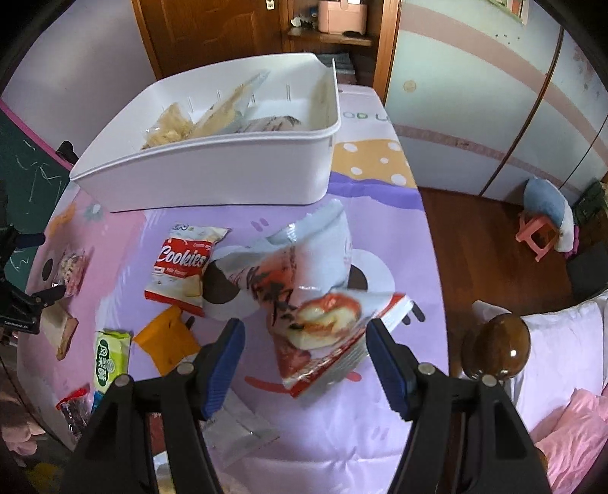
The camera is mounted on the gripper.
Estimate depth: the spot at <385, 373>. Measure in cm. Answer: 8.4 centimetres
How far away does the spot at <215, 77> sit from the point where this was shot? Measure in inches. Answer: 10.4 inches
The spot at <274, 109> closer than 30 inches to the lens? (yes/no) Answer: yes
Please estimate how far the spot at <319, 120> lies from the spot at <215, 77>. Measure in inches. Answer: 7.6 inches
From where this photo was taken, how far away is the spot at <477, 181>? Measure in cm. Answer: 96.5 centimetres
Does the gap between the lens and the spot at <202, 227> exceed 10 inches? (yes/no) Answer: no
